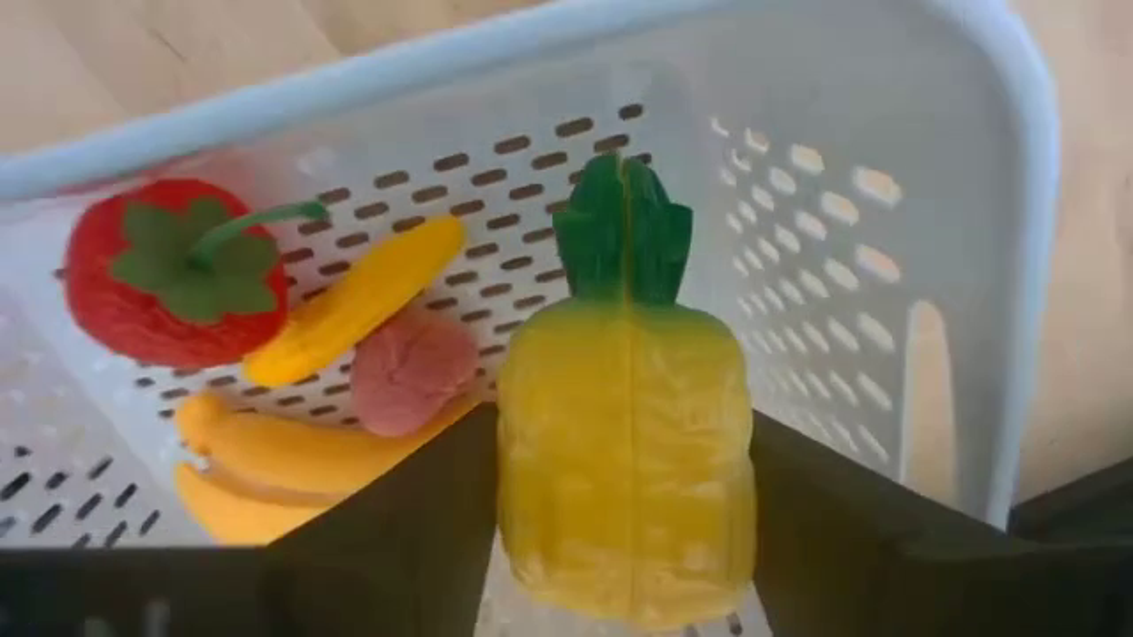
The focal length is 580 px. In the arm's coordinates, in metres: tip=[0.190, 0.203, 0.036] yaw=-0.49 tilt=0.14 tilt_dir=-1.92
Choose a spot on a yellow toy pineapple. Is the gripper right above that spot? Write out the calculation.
Yellow toy pineapple: at (618, 441)
Where the gripper would land: (617, 419)
Error right in the image ≈ -0.003 m
Error up in the image ≈ 0.013 m (as if seen from straight overhead; perspective puts the point's pixel below the landing spot)
Image right, in the arm's axes = (cos(yaw), sin(yaw)) = (cos(-0.49), sin(-0.49)) = (0.882, -0.471)
Image up, in the arm's axes = (-sin(yaw), cos(yaw)) = (0.471, 0.882)
Move = error right · image right + error up · image up = -0.003 · (0.882, -0.471) + 0.013 · (0.471, 0.882) = (0.003, 0.013) m
New position = tip + move = (0.190, 0.203) + (0.003, 0.013) = (0.193, 0.216) m
Length of the move = √(0.003² + 0.013²) = 0.013 m
Lined up (within 0.02 m)? 0.013 < 0.02, so yes
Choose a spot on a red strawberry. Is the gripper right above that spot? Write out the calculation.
Red strawberry: at (169, 275)
Where the gripper would land: (617, 419)
Error right in the image ≈ -0.085 m
Error up in the image ≈ 0.024 m
Image right, in the arm's axes = (cos(yaw), sin(yaw)) = (cos(-0.49), sin(-0.49)) = (0.882, -0.471)
Image up, in the arm's axes = (-sin(yaw), cos(yaw)) = (0.471, 0.882)
Move = error right · image right + error up · image up = -0.085 · (0.882, -0.471) + 0.024 · (0.471, 0.882) = (-0.064, 0.061) m
New position = tip + move = (0.190, 0.203) + (-0.064, 0.061) = (0.126, 0.264) m
Length of the move = √((-0.064)² + 0.061²) = 0.088 m
Lined up (within 0.02 m)? 0.088 ≥ 0.02, so no
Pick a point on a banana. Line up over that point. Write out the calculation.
Banana: at (266, 469)
Where the gripper would land: (617, 419)
Error right in the image ≈ -0.084 m
Error up in the image ≈ -0.032 m
Image right, in the arm's axes = (cos(yaw), sin(yaw)) = (cos(-0.49), sin(-0.49)) = (0.882, -0.471)
Image up, in the arm's axes = (-sin(yaw), cos(yaw)) = (0.471, 0.882)
Move = error right · image right + error up · image up = -0.084 · (0.882, -0.471) + (-0.032) · (0.471, 0.882) = (-0.089, 0.011) m
New position = tip + move = (0.190, 0.203) + (-0.089, 0.011) = (0.101, 0.214) m
Length of the move = √((-0.089)² + 0.011²) = 0.090 m
Lined up already (within 0.02 m)? 0.090 ≥ 0.02, so no
